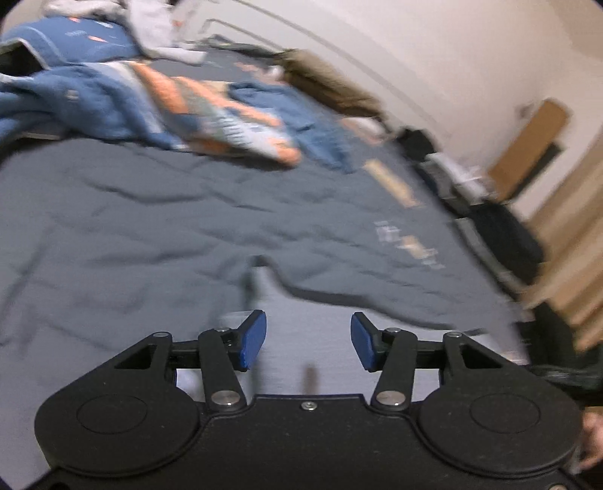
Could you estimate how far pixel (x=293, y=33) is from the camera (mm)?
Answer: 1249 millimeters
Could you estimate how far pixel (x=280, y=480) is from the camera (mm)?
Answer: 37 millimeters
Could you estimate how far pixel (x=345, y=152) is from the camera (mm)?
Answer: 665 millimeters
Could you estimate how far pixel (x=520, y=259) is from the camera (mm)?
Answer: 743 millimeters
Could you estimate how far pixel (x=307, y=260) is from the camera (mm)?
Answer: 327 millimeters
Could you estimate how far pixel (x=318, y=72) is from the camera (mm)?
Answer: 1163 millimeters
